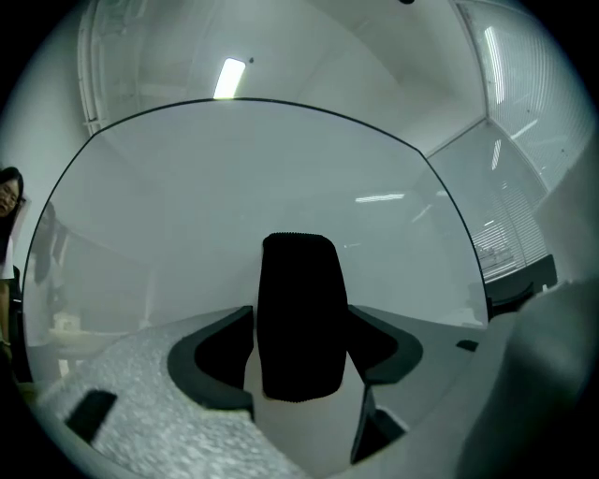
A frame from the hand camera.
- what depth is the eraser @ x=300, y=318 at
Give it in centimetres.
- approx. 9.6 cm
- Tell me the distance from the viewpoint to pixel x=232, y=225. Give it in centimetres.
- approx. 11.6 cm
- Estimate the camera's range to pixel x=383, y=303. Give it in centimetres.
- approx. 12.1 cm
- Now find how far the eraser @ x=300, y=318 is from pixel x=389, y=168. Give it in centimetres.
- approx. 30.3 cm
